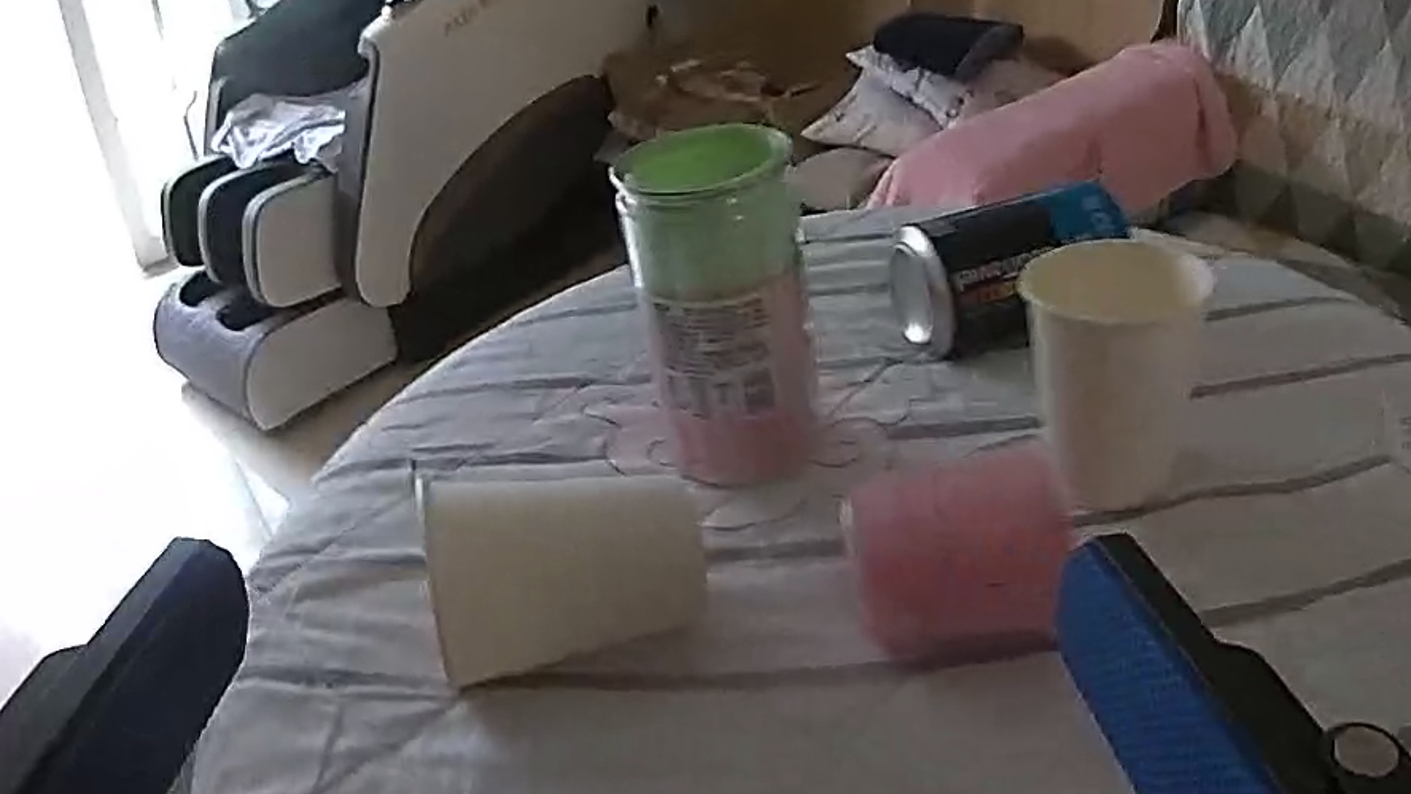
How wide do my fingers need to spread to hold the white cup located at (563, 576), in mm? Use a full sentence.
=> The physical width of the white cup located at (563, 576) comes out to 64 mm.
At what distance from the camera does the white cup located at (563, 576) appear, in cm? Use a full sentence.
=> The white cup located at (563, 576) appears at a camera distance of 29.6 cm.
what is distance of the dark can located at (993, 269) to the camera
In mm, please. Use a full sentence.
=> In camera coordinates, the dark can located at (993, 269) has a depth of 433 mm.
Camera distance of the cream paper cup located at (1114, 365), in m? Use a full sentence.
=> The cream paper cup located at (1114, 365) appears at a camera distance of 0.312 m.
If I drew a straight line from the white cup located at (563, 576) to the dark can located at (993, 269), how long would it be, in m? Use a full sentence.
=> The real-world distance between the white cup located at (563, 576) and the dark can located at (993, 269) is approximately 0.250 m.
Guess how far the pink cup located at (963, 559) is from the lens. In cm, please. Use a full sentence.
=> Measured from the camera, the pink cup located at (963, 559) is 27.6 cm away.
